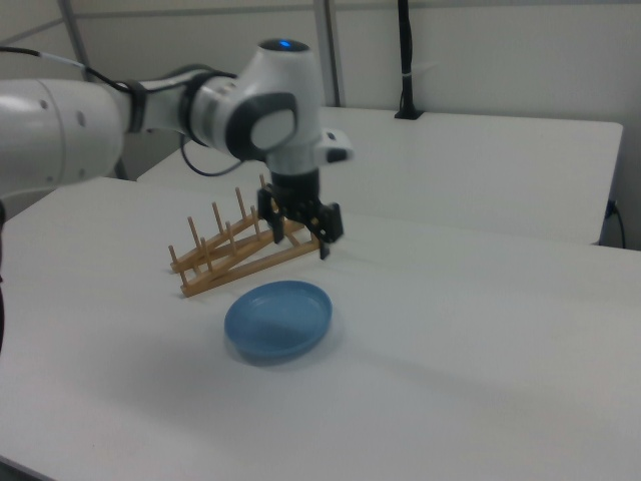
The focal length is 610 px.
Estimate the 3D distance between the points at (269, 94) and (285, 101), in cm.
2.3
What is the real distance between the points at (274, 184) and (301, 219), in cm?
7.4
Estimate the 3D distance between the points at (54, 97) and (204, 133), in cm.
22.8
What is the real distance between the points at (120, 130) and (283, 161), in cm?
27.4
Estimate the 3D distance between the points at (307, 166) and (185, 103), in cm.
19.1
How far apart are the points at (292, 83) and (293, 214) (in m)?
0.234
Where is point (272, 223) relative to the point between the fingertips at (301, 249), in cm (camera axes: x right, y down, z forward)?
-4.7, -4.1, -1.3
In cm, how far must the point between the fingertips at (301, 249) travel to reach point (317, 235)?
6.7
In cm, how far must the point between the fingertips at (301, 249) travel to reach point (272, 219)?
6.9
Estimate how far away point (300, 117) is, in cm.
82.2
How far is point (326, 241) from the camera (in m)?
0.949
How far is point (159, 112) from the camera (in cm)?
79.1
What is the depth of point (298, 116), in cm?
81.9
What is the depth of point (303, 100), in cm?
81.0
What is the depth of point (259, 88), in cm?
76.0
